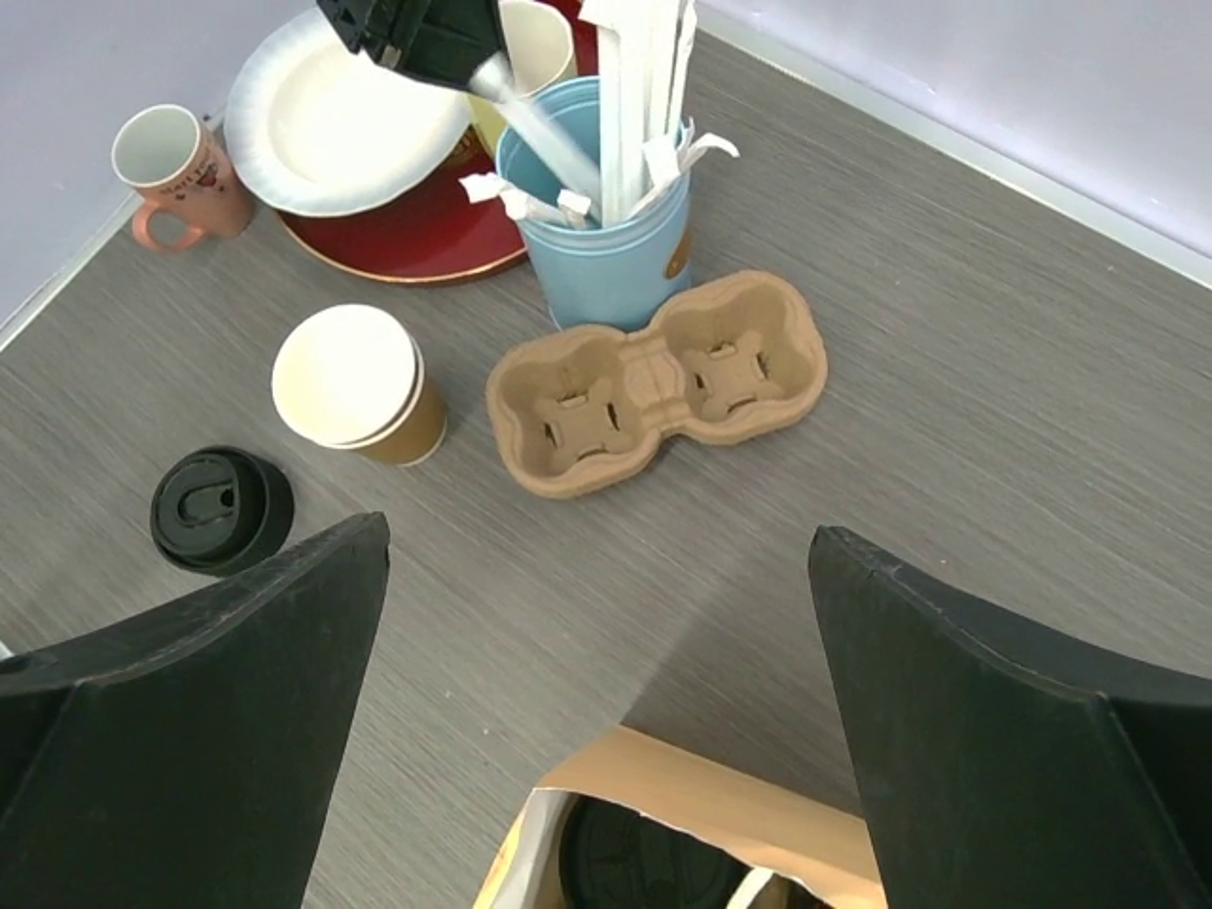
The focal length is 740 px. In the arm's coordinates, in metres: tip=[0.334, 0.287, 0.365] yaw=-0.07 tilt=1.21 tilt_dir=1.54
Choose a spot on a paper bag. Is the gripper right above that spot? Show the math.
Paper bag: at (815, 860)
Where the gripper would land: (663, 660)
Error right in the image: about 0.051 m
Error up in the image: about -0.073 m
Image right, in the arm's axes = (cos(yaw), sin(yaw)) = (cos(-0.07), sin(-0.07)) = (0.998, -0.070)
Image up, in the arm's axes = (-sin(yaw), cos(yaw)) = (0.070, 0.998)
Move = error right * image right + error up * image up = 0.051 * (0.998, -0.070) + (-0.073) * (0.070, 0.998) = (0.046, -0.076) m
New position = tip + move = (0.334, 0.287) + (0.046, -0.076) = (0.380, 0.211) m
Length of the move = sqrt(0.046^2 + (-0.076)^2) = 0.089 m
Lined up (within 0.02 m)? 0.089 >= 0.02, so no
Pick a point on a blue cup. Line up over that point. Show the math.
Blue cup: at (612, 275)
Where the gripper would land: (663, 660)
Error right in the image: about -0.021 m
Error up in the image: about 0.211 m
Image right, in the arm's axes = (cos(yaw), sin(yaw)) = (cos(-0.07), sin(-0.07)) = (0.998, -0.070)
Image up, in the arm's axes = (-sin(yaw), cos(yaw)) = (0.070, 0.998)
Move = error right * image right + error up * image up = -0.021 * (0.998, -0.070) + 0.211 * (0.070, 0.998) = (-0.006, 0.212) m
New position = tip + move = (0.334, 0.287) + (-0.006, 0.212) = (0.328, 0.499) m
Length of the move = sqrt((-0.006)^2 + 0.212^2) = 0.212 m
Lined up before the move (within 0.02 m)? 0.212 >= 0.02, so no
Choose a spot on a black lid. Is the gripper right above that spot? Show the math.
Black lid: at (224, 502)
Where the gripper would land: (663, 660)
Error right in the image: about -0.290 m
Error up in the image: about 0.099 m
Image right, in the arm's axes = (cos(yaw), sin(yaw)) = (cos(-0.07), sin(-0.07)) = (0.998, -0.070)
Image up, in the arm's axes = (-sin(yaw), cos(yaw)) = (0.070, 0.998)
Move = error right * image right + error up * image up = -0.290 * (0.998, -0.070) + 0.099 * (0.070, 0.998) = (-0.282, 0.119) m
New position = tip + move = (0.334, 0.287) + (-0.282, 0.119) = (0.052, 0.406) m
Length of the move = sqrt((-0.282)^2 + 0.119^2) = 0.306 m
Lined up (within 0.02 m)? 0.306 >= 0.02, so no
